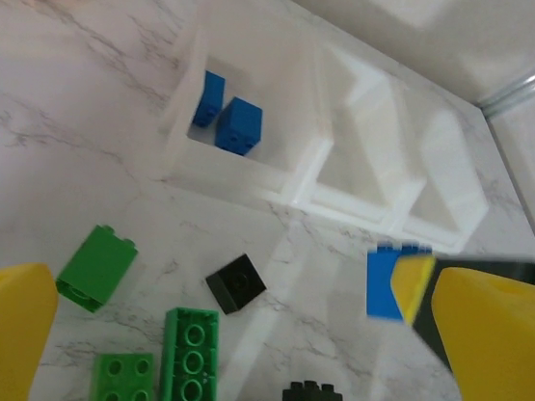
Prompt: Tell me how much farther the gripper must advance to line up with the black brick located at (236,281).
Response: 0.133 m

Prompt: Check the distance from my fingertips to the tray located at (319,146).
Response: 0.234 m

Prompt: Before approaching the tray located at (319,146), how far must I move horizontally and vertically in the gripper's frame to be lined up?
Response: 0.061 m right / 0.066 m down

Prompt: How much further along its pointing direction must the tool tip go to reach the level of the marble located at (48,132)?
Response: 0.184 m

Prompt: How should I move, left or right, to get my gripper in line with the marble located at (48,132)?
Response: Left

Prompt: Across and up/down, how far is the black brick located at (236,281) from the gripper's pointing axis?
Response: 0.006 m left / 0.138 m down

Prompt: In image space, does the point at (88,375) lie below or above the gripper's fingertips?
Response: Below

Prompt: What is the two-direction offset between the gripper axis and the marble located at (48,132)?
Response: 0.147 m left / 0.041 m down

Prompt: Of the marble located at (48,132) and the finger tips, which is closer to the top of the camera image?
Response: The marble located at (48,132)

